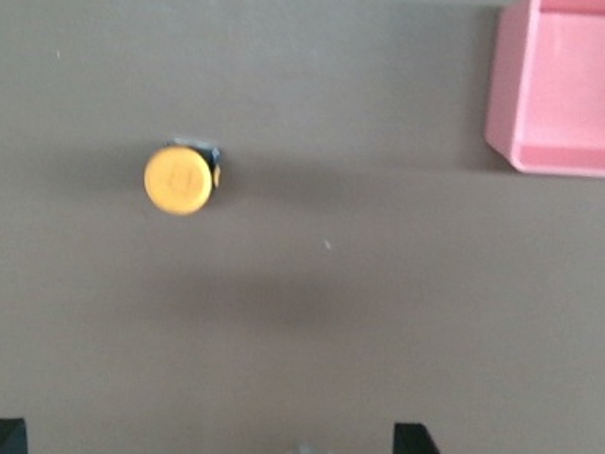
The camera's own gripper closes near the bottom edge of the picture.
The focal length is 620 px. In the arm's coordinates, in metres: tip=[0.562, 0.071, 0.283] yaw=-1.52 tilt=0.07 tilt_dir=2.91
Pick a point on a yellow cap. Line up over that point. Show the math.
Yellow cap: at (180, 178)
Going straight down, the gripper lands at: (246, 221)
Offset right in the picture ~ -0.035 m
Offset up in the picture ~ 0.042 m
Picture right, in the arm's axes = (cos(yaw), sin(yaw)) = (cos(-1.52), sin(-1.52)) = (0.051, -0.999)
Picture up, in the arm's axes = (-sin(yaw), cos(yaw)) = (0.999, 0.051)
Move = offset right * picture right + offset up * picture up = -0.035 * (0.051, -0.999) + 0.042 * (0.999, 0.051) = (0.040, 0.037) m
Target = tip + move = (0.562, 0.071) + (0.040, 0.037) = (0.602, 0.108) m
Length of the move = sqrt(0.040**2 + 0.037**2) = 0.054 m
Lined up before moving (within 0.02 m)? 0.054 >= 0.02, so no
